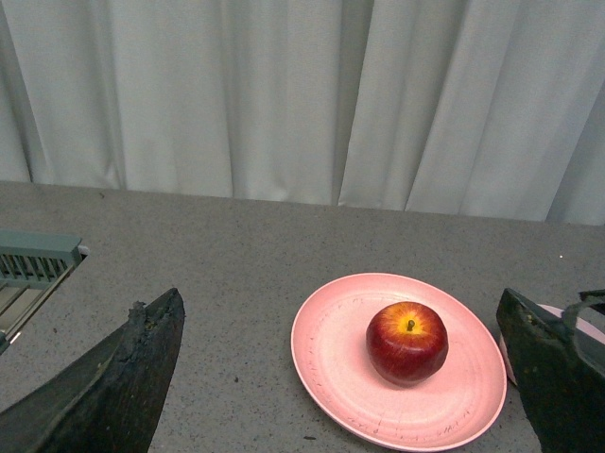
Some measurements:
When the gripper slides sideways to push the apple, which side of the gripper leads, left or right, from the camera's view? right
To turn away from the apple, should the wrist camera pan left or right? left
